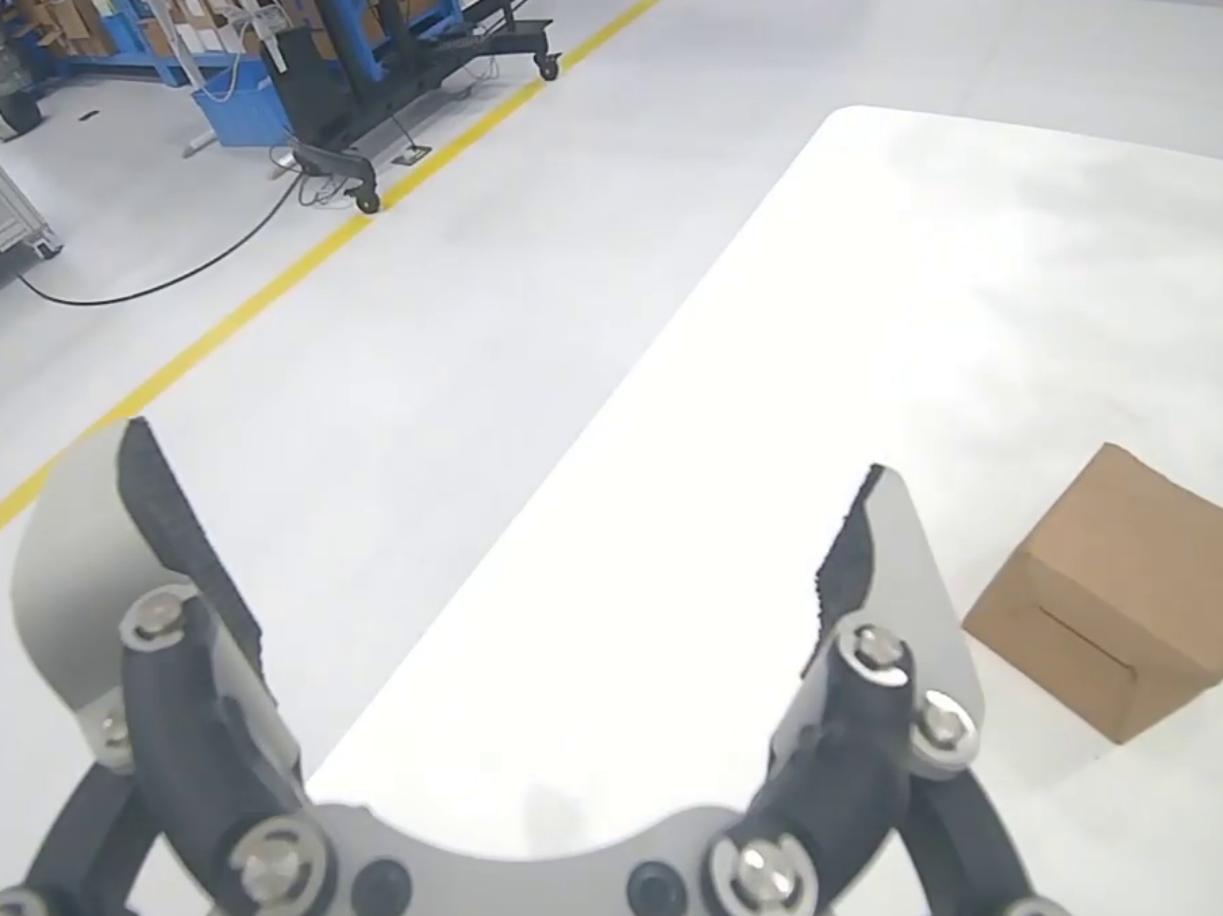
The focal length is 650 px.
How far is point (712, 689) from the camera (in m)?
0.32
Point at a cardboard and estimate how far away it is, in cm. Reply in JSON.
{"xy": [1139, 592], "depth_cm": 24.8}
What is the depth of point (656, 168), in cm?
188.2
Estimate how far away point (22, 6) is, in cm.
420.0
